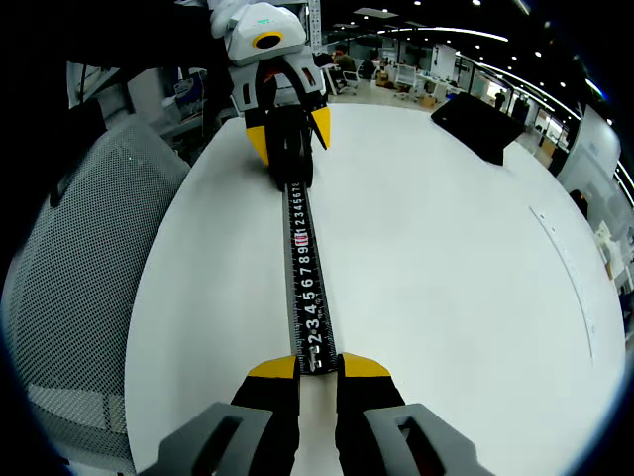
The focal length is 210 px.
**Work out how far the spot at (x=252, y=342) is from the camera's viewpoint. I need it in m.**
0.14 metres

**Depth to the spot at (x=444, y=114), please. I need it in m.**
0.39 metres

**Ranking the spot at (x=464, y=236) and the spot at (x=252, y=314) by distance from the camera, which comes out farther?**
the spot at (x=464, y=236)

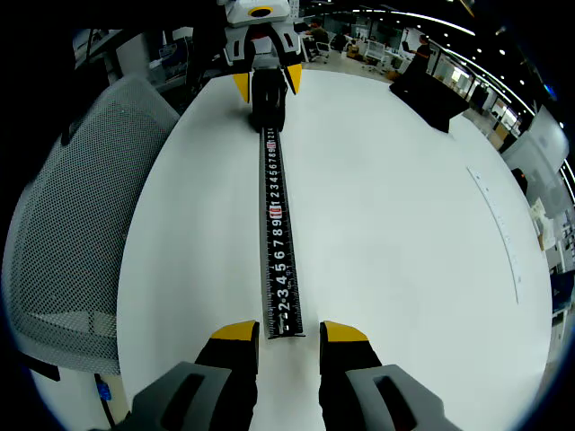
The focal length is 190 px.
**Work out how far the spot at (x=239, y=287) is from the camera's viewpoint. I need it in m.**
0.15 metres

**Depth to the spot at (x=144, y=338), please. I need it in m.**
0.12 metres

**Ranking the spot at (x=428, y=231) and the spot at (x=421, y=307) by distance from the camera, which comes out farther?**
the spot at (x=428, y=231)

